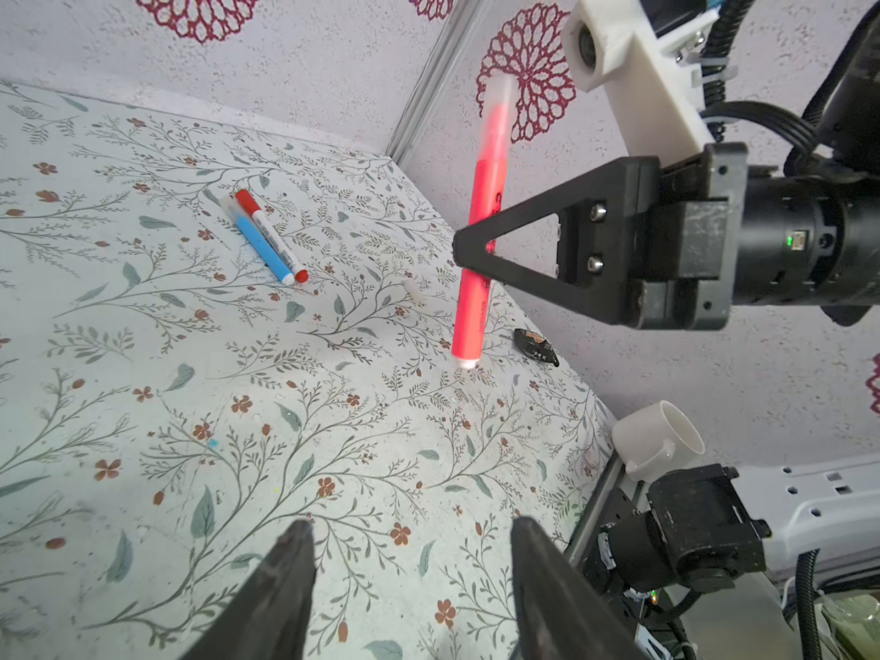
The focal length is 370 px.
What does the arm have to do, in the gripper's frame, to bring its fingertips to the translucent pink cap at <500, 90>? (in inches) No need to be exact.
Travel 2 inches to the right, 4 inches up and 6 inches forward.
